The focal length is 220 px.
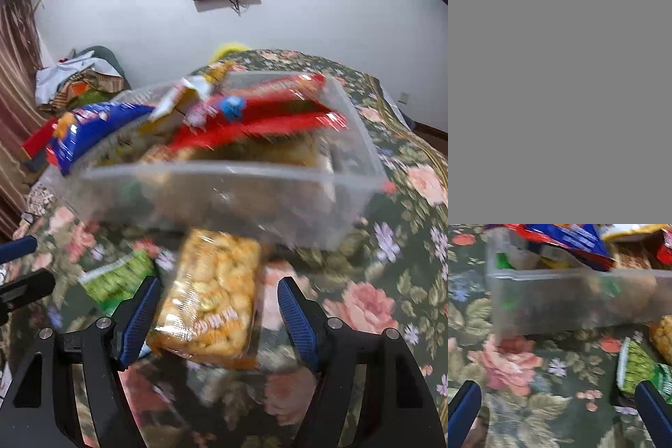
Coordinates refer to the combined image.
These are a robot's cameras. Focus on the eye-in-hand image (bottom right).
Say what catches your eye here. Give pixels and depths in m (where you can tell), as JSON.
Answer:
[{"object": "blue biscuit bag", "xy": [555, 224], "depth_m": 0.114}, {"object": "green pack", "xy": [649, 375]}, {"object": "clear plastic bin", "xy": [593, 301]}]

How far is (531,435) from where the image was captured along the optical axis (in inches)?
5.34

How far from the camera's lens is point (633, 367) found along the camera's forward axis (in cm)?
15.7

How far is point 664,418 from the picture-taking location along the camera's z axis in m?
0.080

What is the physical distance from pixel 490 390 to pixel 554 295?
0.082 metres

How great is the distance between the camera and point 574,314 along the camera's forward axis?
0.556ft

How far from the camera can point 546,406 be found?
0.150 meters

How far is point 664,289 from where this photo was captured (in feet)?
0.553

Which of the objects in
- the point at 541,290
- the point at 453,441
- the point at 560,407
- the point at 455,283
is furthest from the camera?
the point at 455,283

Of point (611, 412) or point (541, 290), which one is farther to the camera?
point (611, 412)

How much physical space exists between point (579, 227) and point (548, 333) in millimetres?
96

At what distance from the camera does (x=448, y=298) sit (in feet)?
0.611

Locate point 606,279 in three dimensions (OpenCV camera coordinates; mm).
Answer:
(31, -37, 138)

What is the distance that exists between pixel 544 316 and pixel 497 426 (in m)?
0.087

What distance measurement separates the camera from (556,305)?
0.152 metres

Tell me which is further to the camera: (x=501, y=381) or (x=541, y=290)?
(x=501, y=381)

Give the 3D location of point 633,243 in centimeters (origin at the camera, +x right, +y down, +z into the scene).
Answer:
(7.5, -9.3, 19.6)

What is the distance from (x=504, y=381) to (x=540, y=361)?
3.3 cm
